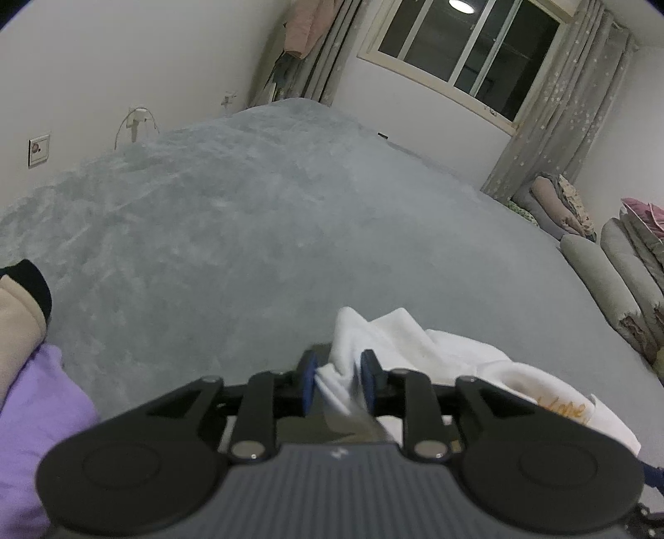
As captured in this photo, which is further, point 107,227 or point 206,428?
point 107,227

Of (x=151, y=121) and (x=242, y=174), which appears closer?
(x=242, y=174)

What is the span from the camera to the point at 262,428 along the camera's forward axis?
0.067 meters

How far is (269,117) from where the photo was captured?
0.812m

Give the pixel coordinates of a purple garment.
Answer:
[37, 415]

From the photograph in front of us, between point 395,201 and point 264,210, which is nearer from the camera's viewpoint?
point 264,210

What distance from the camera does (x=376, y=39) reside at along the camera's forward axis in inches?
71.57

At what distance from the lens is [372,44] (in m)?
1.843

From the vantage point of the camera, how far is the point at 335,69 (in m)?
1.875

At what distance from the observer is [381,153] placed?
0.971 meters

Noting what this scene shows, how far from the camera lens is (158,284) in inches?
8.99

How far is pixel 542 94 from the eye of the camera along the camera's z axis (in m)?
1.682

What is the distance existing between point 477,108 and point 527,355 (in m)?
2.347

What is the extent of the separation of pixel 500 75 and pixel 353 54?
4.062ft

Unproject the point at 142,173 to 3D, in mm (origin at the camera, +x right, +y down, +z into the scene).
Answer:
(-262, -146, 333)

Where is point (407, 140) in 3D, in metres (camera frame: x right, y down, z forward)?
(0.532, -1.125, 2.212)

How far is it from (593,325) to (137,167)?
1076mm

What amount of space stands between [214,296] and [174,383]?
0.091 metres
